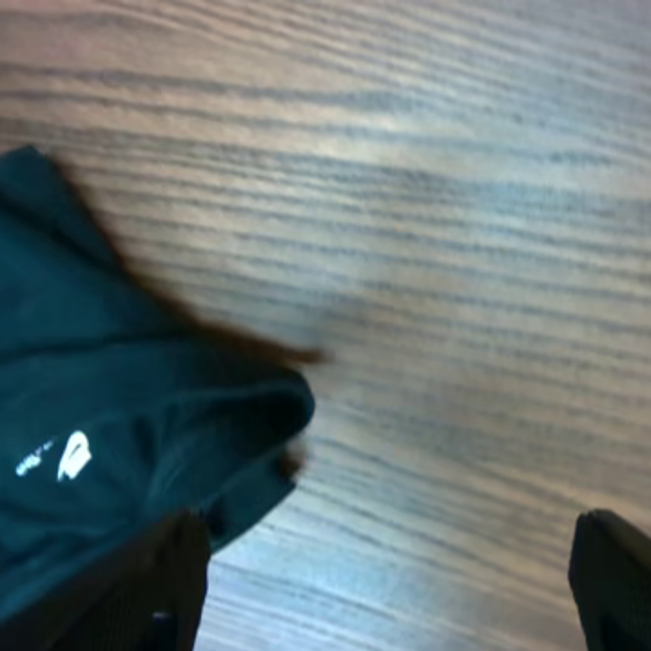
Question: Compute the distance between the fingertips and the small white logo near (77, 454). No need to be exact. Reply in plain English.
Answer: The gap between the jaw tips and the small white logo near (77, 454) is about 6 in.

